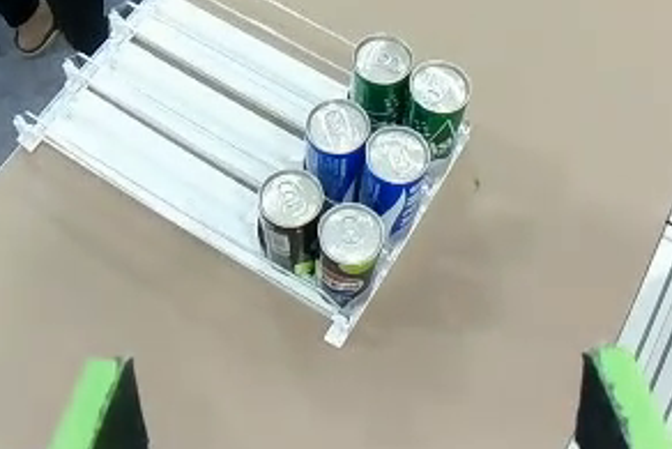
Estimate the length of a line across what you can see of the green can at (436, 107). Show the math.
Real span: about 7.7 cm
Opposite edges: (432, 150), (442, 63)
Apparent span = sqrt((442 - 432)^2 + (150 - 63)^2) = 88 px
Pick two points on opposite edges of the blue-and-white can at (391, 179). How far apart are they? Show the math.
Real span: about 4.6 cm
Opposite edges: (364, 173), (420, 187)
Apparent span = sqrt((420 - 364)^2 + (187 - 173)^2) = 58 px
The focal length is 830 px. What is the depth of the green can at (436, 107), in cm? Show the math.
Depth = focal length * real span / apparent span = 830 * 7.7 / 88 = 72.6 cm
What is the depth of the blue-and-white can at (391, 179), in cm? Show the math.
Depth = focal length * real span / apparent span = 830 * 4.6 / 58 = 65.8 cm
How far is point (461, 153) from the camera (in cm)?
81.6
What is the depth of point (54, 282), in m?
0.719
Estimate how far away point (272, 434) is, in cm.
66.7
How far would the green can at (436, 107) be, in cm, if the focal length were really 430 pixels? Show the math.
Depth = focal length * real span / apparent span = 430 * 7.7 / 88 = 37.6 cm
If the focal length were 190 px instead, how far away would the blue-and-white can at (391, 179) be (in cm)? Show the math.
Depth = focal length * real span / apparent span = 190 * 4.6 / 58 = 15.1 cm
